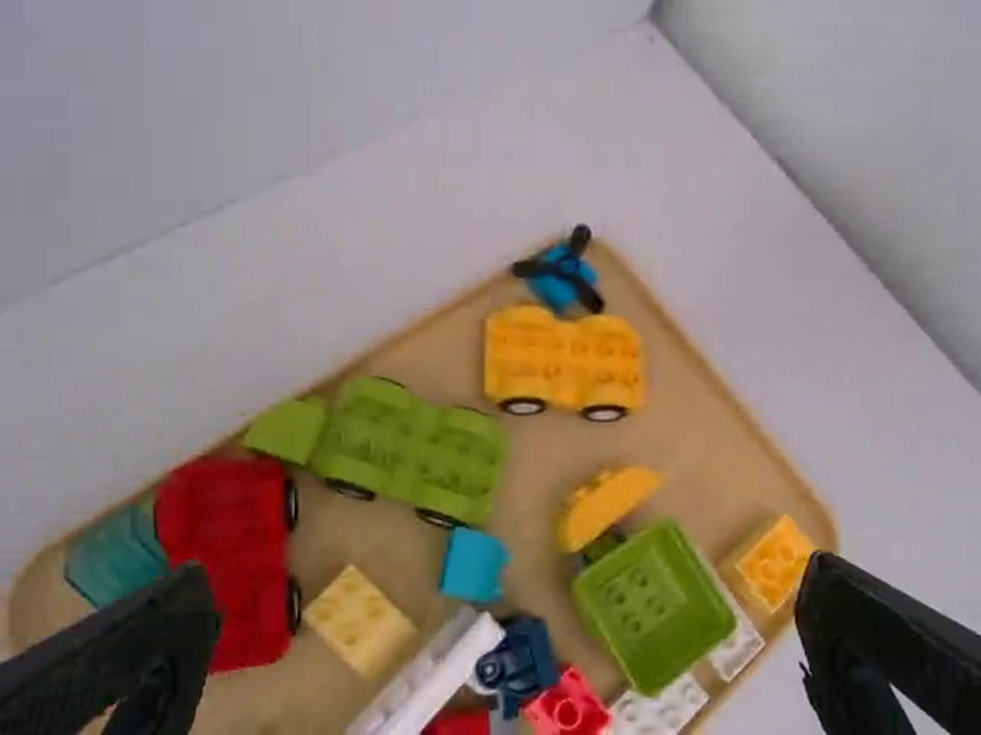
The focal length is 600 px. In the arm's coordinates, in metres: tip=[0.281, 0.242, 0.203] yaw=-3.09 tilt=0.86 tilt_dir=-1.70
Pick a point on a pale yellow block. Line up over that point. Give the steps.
Pale yellow block: at (360, 619)
Going straight down, the gripper lands at: (411, 609)
Offset right in the image ≈ -0.025 m
Offset up in the image ≈ -0.005 m
Image right, in the arm's axes = (cos(yaw), sin(yaw)) = (cos(-3.09), sin(-3.09)) = (-0.999, -0.052)
Image up, in the arm's axes = (-sin(yaw), cos(yaw)) = (0.052, -0.999)
Move = offset right · image right + offset up · image up = -0.025 · (-0.999, -0.052) + (-0.005) · (0.052, -0.999) = (0.025, 0.006) m
Target = tip + move = (0.281, 0.242) + (0.025, 0.006) = (0.306, 0.248) m
Distance to move = √(0.025² + 0.006²) = 0.026 m
Lined up before the move (within 0.02 m)? 0.026 ≥ 0.02, so no
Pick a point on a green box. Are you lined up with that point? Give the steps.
Green box: at (655, 608)
Going straight down, the gripper lands at: (411, 609)
Offset right in the image ≈ 0.125 m
Offset up in the image ≈ 0.000 m
Image right, in the arm's axes = (cos(yaw), sin(yaw)) = (cos(-3.09), sin(-3.09)) = (-0.999, -0.052)
Image up, in the arm's axes = (-sin(yaw), cos(yaw)) = (0.052, -0.999)
Move = offset right · image right + offset up · image up = 0.125 · (-0.999, -0.052) + 0.000 · (0.052, -0.999) = (-0.125, -0.006) m
Target = tip + move = (0.281, 0.242) + (-0.125, -0.006) = (0.156, 0.236) m
Distance to move = √((-0.125)² + (-0.006)²) = 0.125 m
Lined up (within 0.02 m)? 0.125 ≥ 0.02, so no
